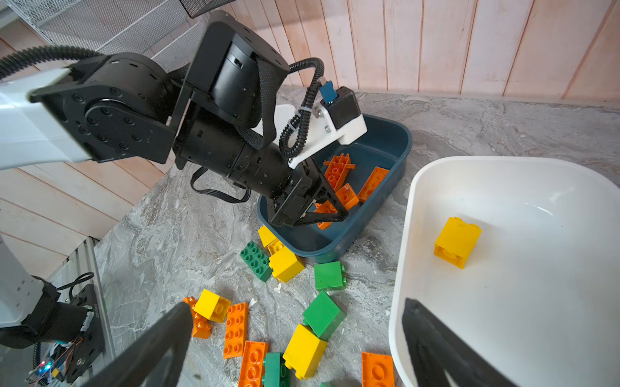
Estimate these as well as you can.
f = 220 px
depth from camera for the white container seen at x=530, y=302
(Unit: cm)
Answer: 21.7 cm.
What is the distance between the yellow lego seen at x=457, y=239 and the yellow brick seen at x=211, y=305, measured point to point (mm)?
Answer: 338 mm
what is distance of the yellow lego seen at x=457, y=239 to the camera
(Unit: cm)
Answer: I'd estimate 24.4 cm.
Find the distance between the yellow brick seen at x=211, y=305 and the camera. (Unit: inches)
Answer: Estimated at 12.9 in.
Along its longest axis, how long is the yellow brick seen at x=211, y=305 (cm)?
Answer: It's 4.7 cm long.
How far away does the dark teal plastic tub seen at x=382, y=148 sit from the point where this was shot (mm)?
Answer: It's about 385 mm away.
